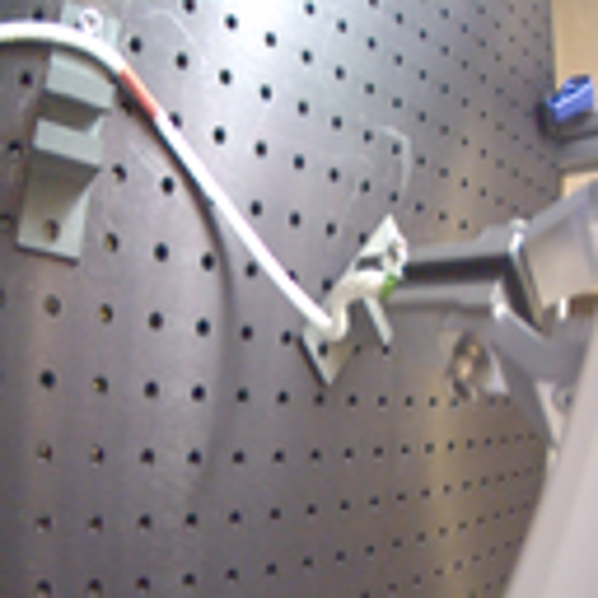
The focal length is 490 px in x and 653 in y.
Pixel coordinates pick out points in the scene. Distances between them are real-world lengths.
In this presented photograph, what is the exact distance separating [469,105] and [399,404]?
0.187 metres

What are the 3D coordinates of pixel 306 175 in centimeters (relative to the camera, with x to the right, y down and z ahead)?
(0.1, -5.5, 27.7)

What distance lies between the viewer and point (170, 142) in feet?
0.748

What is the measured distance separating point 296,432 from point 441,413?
126 mm

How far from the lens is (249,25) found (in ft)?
0.837

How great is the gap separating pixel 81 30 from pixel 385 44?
0.648ft

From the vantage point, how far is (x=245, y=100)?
254mm

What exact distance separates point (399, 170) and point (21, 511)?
0.268m

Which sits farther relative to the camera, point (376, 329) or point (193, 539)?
point (376, 329)

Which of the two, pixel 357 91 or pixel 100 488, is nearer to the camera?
pixel 100 488

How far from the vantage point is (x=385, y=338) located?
27.3cm

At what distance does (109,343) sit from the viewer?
21.5 centimetres

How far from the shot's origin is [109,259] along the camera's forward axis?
21.5 cm

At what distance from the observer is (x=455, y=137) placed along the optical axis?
0.353 meters

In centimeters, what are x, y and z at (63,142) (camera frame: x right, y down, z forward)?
(-9.6, -4.8, 17.7)

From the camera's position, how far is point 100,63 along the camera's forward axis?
20.6 cm

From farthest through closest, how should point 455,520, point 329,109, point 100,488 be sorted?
point 455,520 > point 329,109 > point 100,488

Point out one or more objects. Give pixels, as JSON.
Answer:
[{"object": "cable", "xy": [245, 231]}]
